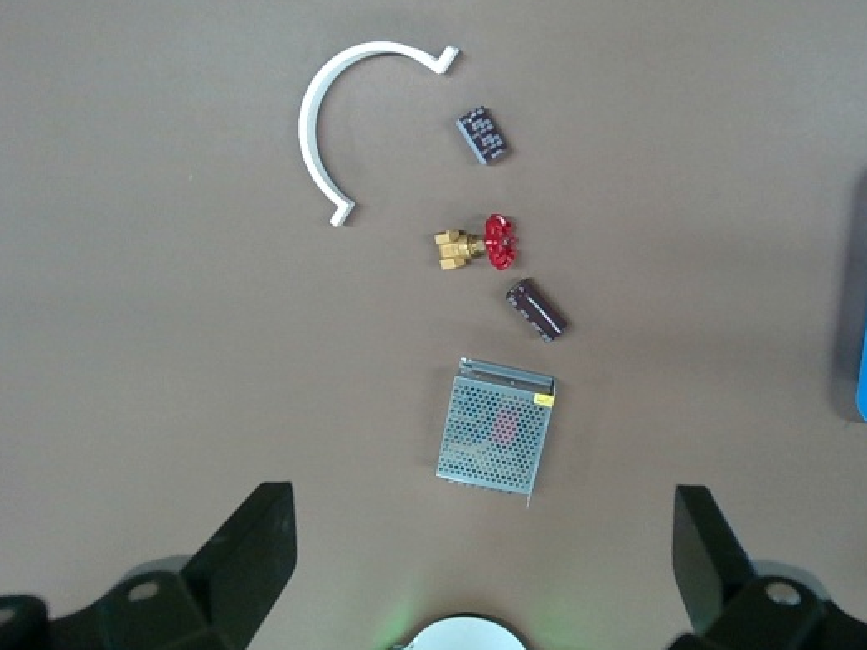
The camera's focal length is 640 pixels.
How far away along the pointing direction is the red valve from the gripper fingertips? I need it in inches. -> 17 inches
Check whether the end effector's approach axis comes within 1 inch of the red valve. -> nope
